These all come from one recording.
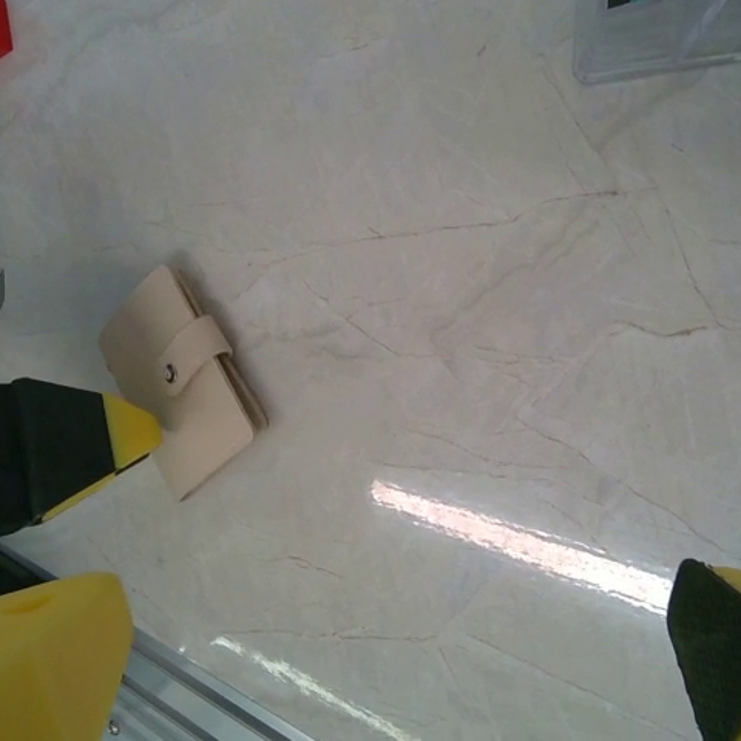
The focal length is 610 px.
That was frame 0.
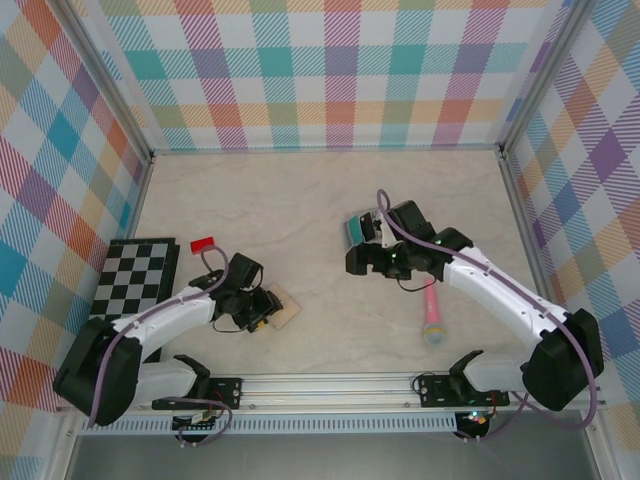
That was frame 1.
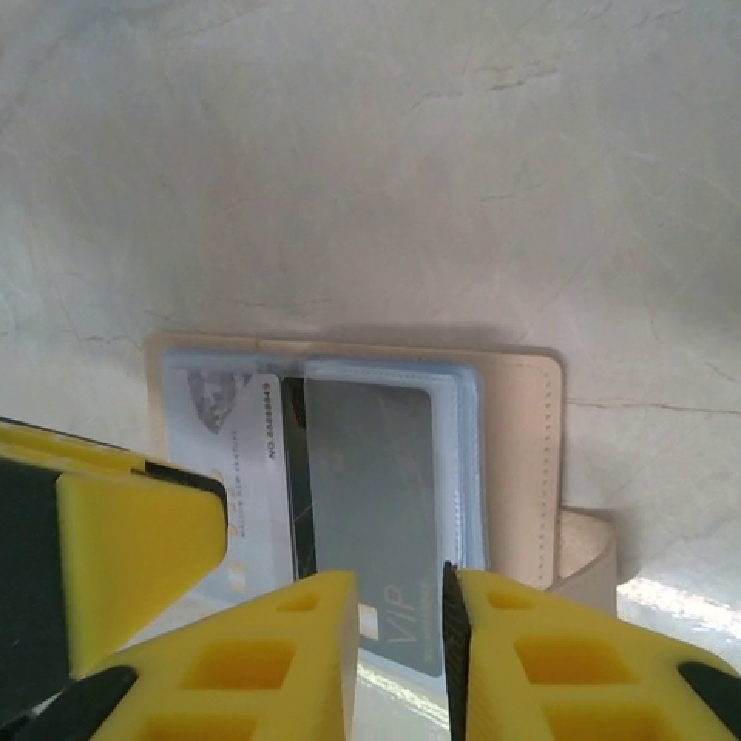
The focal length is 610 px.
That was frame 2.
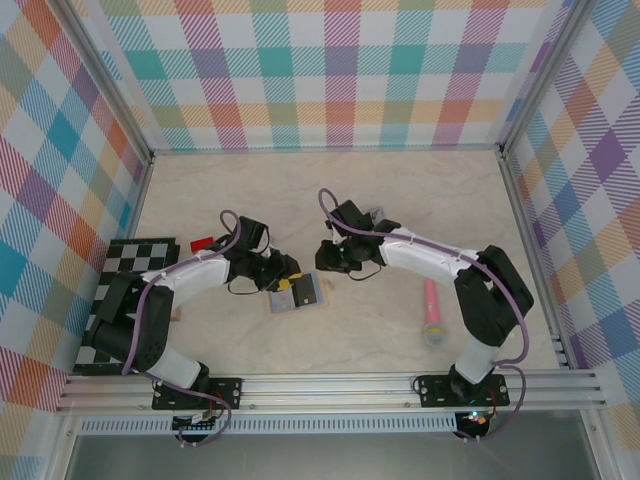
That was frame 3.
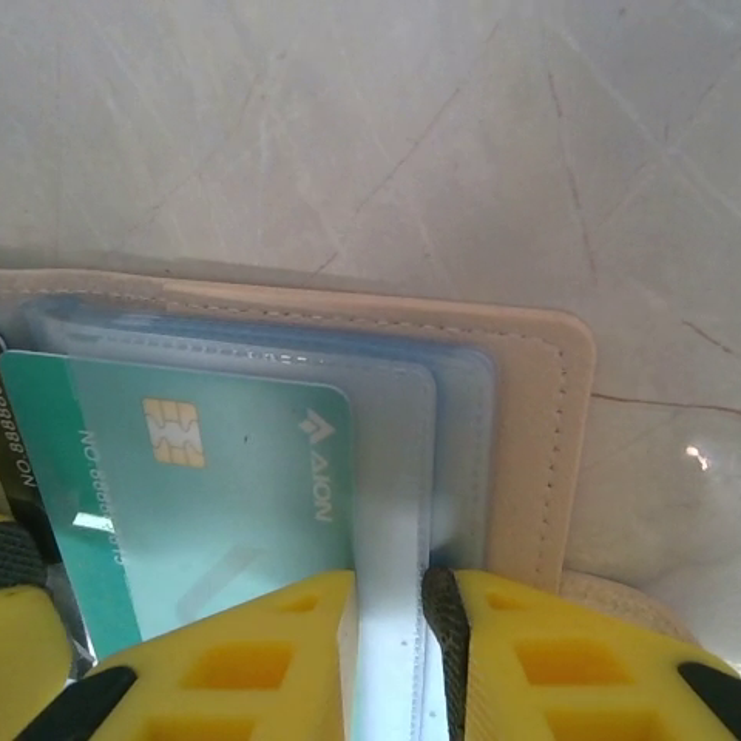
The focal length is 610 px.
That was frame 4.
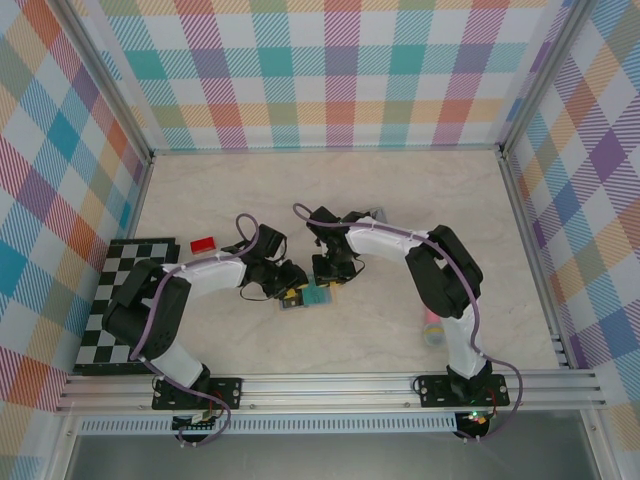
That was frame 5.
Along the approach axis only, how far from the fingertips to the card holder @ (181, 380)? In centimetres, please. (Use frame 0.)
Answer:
20.2 centimetres
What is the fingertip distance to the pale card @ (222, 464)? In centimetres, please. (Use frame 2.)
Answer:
13.4 centimetres
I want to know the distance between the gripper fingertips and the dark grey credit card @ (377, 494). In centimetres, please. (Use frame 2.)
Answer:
8.7 centimetres
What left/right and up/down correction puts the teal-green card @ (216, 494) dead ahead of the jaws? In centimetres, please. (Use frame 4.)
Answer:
Left 2.8 centimetres / up 1.6 centimetres
